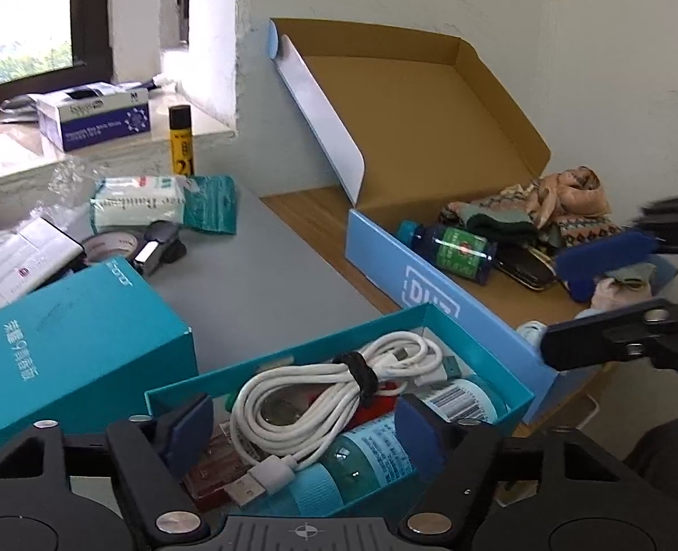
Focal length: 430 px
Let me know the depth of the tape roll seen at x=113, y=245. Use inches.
Looks like 13.0 inches.
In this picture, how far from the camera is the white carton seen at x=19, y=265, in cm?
Depth: 26.7 centimetres.
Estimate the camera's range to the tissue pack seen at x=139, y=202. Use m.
It's 0.364 metres away.
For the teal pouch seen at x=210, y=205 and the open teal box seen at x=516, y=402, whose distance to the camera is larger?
That would be the teal pouch.
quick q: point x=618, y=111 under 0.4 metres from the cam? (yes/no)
No
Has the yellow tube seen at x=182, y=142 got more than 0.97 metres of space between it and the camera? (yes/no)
No
